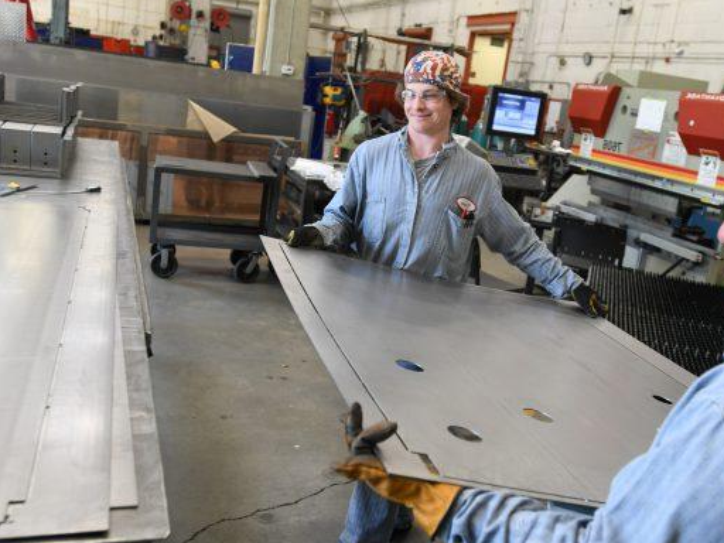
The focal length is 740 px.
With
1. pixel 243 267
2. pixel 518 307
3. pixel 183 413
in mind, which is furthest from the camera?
pixel 243 267

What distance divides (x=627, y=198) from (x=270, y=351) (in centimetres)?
273

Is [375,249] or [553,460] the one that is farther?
[375,249]

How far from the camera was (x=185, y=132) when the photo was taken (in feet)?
19.3

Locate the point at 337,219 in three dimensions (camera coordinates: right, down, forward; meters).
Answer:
(-0.08, -0.18, 2.56)

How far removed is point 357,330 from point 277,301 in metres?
3.14

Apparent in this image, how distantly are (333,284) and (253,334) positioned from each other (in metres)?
2.18

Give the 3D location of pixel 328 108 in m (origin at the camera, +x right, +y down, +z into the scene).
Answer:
(-0.44, -2.22, 10.05)

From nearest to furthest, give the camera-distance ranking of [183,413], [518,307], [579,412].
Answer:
1. [579,412]
2. [518,307]
3. [183,413]

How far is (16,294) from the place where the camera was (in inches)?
67.1

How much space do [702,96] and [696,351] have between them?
6.11 ft

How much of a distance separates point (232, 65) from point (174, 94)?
2672 millimetres

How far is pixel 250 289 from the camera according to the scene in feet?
16.7

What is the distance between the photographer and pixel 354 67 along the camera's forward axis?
7888mm

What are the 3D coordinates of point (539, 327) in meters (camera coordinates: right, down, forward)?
(0.52, 0.16, 2.13)

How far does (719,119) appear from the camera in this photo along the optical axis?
385cm

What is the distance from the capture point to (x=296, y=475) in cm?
277

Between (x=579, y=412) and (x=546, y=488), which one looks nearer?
(x=546, y=488)

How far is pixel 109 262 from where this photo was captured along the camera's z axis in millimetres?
2081

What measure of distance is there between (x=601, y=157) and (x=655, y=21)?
11.8 ft

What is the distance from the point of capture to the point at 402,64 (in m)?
15.0

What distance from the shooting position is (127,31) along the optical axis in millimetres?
19558
